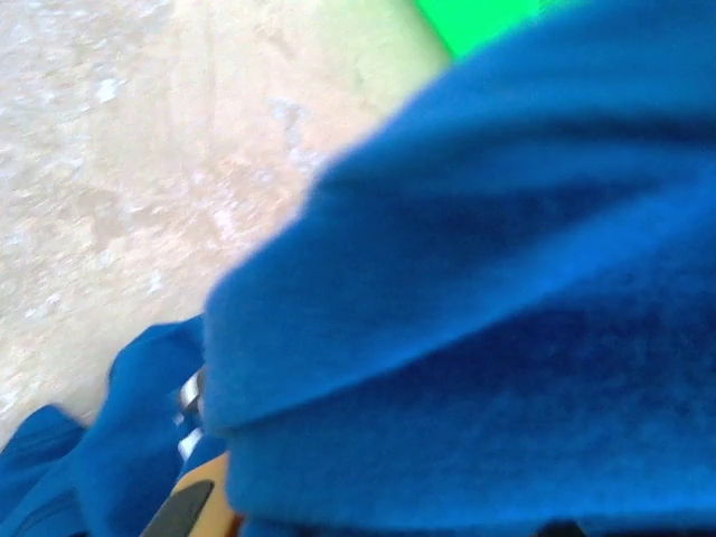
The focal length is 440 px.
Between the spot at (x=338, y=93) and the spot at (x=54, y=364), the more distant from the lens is the spot at (x=338, y=93).
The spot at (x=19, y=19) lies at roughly 23.7 centimetres from the camera.
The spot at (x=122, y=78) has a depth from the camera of 25.5 centimetres.
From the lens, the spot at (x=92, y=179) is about 22.8 centimetres away.
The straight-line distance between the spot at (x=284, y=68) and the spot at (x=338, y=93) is 4.5 centimetres.
